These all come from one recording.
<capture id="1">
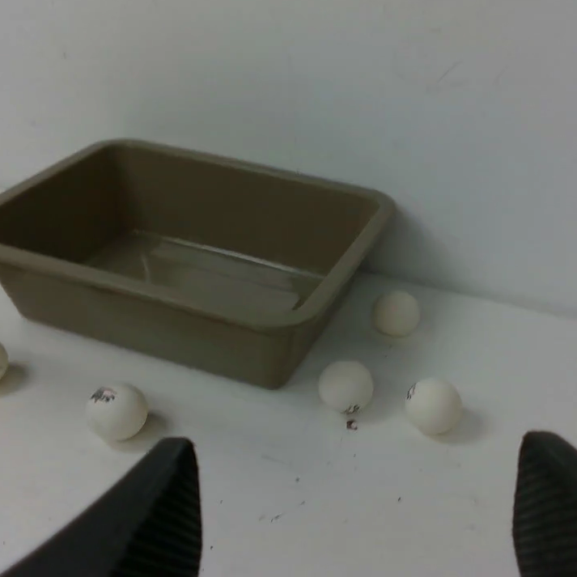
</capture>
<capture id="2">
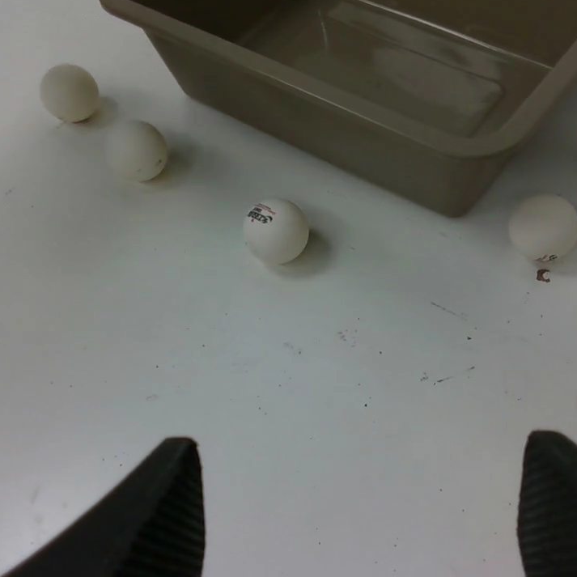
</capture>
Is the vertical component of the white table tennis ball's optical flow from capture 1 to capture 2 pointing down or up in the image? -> Up
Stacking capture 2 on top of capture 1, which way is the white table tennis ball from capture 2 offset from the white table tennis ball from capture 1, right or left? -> Left
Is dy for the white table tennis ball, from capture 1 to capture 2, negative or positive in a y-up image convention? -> Positive
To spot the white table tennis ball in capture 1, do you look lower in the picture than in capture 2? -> Yes
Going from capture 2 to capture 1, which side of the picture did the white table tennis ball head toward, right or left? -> Right
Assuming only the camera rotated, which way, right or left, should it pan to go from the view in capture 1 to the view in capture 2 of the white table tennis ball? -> Right
